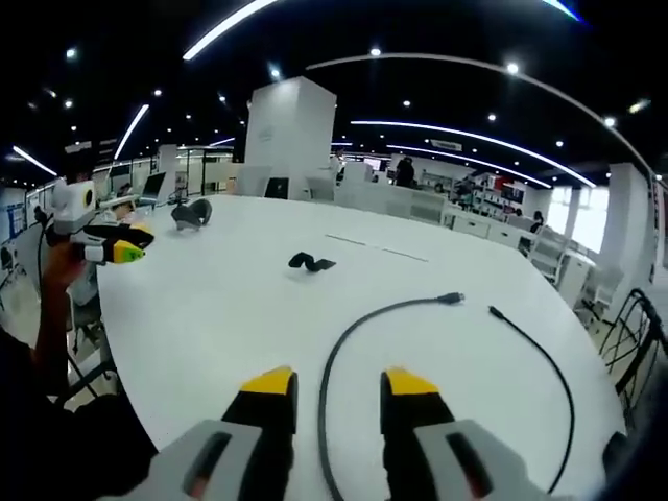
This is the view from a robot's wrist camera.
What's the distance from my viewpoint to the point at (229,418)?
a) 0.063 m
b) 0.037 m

a) 0.063 m

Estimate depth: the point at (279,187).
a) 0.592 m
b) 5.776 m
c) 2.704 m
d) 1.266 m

c) 2.704 m

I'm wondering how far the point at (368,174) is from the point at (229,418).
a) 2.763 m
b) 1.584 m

a) 2.763 m

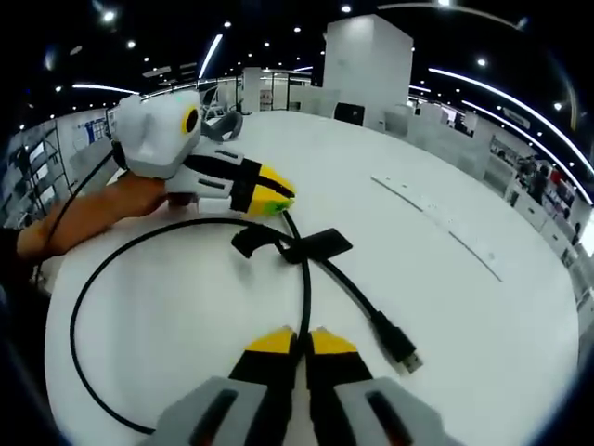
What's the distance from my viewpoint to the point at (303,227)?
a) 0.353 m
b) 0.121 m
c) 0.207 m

c) 0.207 m

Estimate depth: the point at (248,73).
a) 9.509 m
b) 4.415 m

b) 4.415 m

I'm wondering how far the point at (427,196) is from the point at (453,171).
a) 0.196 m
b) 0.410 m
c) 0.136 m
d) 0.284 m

b) 0.410 m

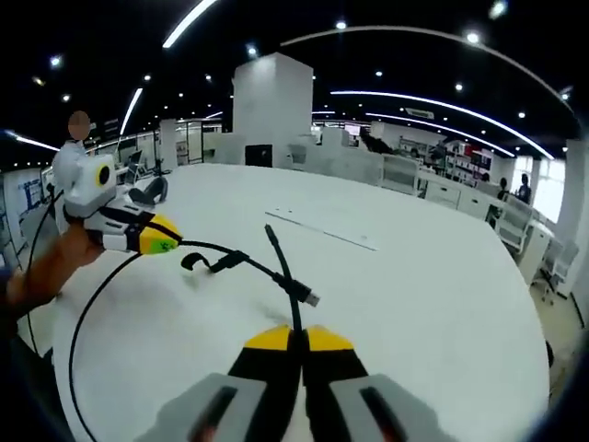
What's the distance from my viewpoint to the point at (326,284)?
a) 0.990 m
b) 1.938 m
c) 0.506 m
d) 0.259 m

d) 0.259 m

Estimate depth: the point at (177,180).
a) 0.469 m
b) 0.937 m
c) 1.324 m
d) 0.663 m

b) 0.937 m

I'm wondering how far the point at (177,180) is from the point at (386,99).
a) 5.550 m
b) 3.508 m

a) 5.550 m

